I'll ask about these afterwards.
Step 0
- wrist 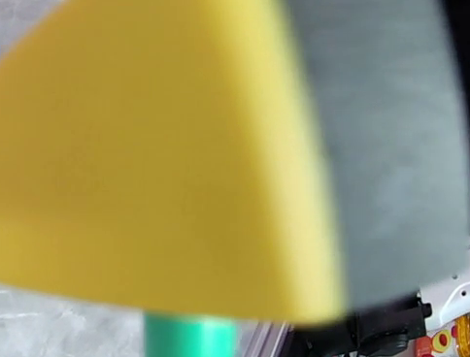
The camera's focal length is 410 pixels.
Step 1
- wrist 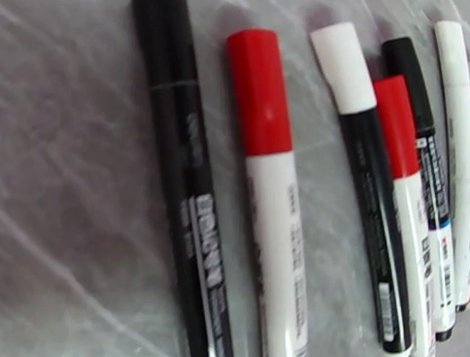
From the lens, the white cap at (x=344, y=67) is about thirteen centimetres away.
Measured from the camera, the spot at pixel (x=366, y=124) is fourteen centimetres away.
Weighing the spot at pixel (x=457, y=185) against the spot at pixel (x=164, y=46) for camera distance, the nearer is the spot at pixel (x=164, y=46).
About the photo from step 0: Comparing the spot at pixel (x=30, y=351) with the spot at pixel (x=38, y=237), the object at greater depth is the spot at pixel (x=30, y=351).
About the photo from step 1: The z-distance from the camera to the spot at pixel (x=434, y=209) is sixteen centimetres.
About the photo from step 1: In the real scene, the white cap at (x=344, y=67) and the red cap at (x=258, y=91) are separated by four centimetres, point to point.
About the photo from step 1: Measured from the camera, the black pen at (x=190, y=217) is eleven centimetres away.
